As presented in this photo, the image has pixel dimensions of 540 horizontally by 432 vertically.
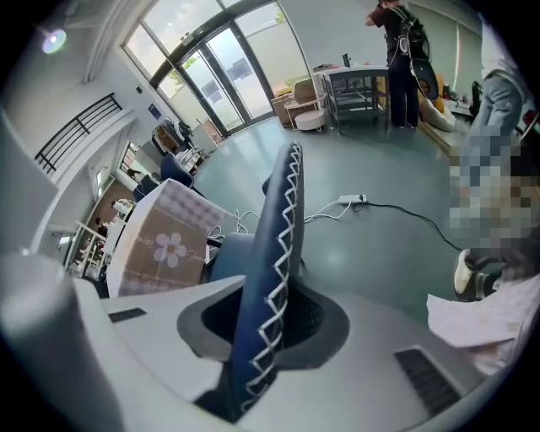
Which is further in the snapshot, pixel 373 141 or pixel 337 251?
pixel 373 141

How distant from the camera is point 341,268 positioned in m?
0.688

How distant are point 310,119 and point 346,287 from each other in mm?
2002

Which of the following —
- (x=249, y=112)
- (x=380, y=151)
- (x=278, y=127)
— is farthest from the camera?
(x=249, y=112)

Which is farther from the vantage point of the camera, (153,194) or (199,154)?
(199,154)

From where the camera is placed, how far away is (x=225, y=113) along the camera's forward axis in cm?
274.0

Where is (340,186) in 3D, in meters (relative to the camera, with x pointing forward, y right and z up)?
(0.996, 0.616, 0.243)

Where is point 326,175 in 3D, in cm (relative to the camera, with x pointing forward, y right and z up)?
(112.7, 54.8, 38.3)

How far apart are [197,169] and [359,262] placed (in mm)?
3581

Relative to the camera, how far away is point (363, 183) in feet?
3.005

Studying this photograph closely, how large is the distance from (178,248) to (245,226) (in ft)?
2.172

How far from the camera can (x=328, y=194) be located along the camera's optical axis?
1.007m

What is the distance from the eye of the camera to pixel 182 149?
2.916 metres

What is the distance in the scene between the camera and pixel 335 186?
101.7 centimetres

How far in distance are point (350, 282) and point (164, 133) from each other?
15.177 feet

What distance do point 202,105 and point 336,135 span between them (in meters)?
3.408

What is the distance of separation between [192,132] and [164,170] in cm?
240.0

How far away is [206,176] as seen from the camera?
7.601 ft

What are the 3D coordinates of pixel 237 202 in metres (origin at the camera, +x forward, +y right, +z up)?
(1.457, -0.367, 0.152)

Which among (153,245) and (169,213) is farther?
(169,213)

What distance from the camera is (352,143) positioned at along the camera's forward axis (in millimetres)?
1217

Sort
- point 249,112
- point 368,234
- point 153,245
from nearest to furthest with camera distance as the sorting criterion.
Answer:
point 153,245 < point 368,234 < point 249,112

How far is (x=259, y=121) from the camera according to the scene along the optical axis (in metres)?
2.861
